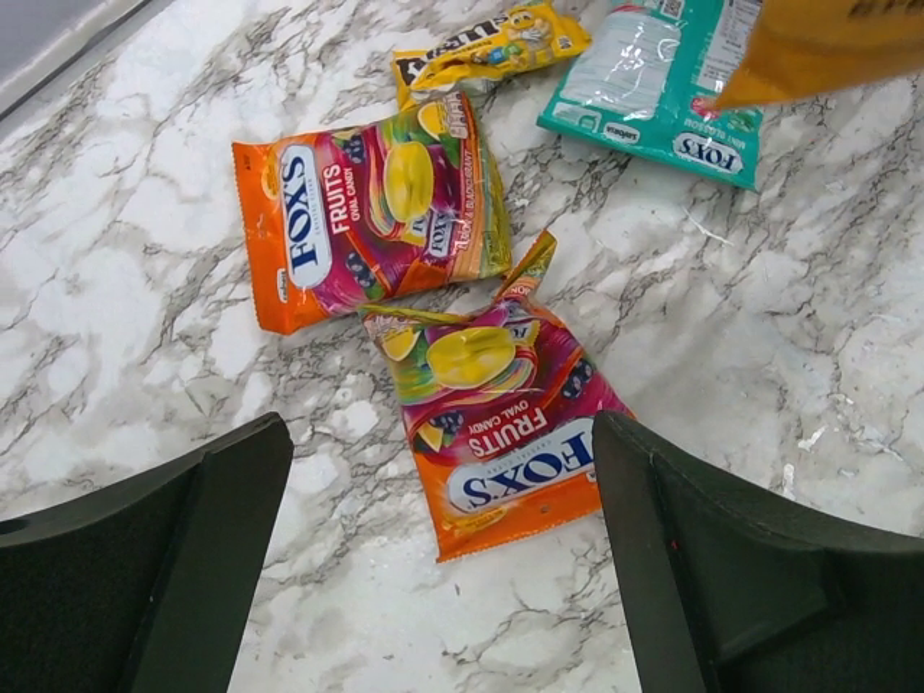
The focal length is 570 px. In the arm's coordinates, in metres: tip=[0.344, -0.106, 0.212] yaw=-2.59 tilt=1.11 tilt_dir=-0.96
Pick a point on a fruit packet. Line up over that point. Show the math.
Fruit packet: pixel (383, 210)
Going straight down, the gripper lands at: (487, 455)
Gap right in the picture ≈ -0.058 m
Gap up in the picture ≈ 0.144 m
Picture right, in the arm's axes = (cos(yaw), sin(yaw)) = (cos(-2.59), sin(-2.59)) = (-0.852, -0.524)
Picture up, in the arm's axes = (-sin(yaw), cos(yaw)) = (0.524, -0.852)
Move = gap right × picture right + gap up × picture up = -0.058 × (-0.852, -0.524) + 0.144 × (0.524, -0.852) = (0.125, -0.092) m
Goal = tip + move = (0.344, -0.106) + (0.125, -0.092) = (0.469, -0.198) m
Distance to move = √(0.125² + (-0.092)²) = 0.155 m
Already lined up (within 0.02 m)? 0.155 ≥ 0.02, so no
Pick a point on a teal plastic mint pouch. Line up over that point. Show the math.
Teal plastic mint pouch: pixel (637, 94)
Going straight down, the gripper lands at: (487, 455)
Gap right in the picture ≈ 0.094 m
Gap up in the picture ≈ 0.211 m
Picture right, in the arm's axes = (cos(yaw), sin(yaw)) = (cos(-2.59), sin(-2.59)) = (-0.852, -0.524)
Picture up, in the arm's axes = (-sin(yaw), cos(yaw)) = (0.524, -0.852)
Move = gap right × picture right + gap up × picture up = 0.094 × (-0.852, -0.524) + 0.211 × (0.524, -0.852) = (0.030, -0.229) m
Goal = tip + move = (0.344, -0.106) + (0.030, -0.229) = (0.374, -0.335) m
Distance to move = √(0.030² + (-0.229)²) = 0.231 m
Already lined up (within 0.02 m)? 0.231 ≥ 0.02, so no
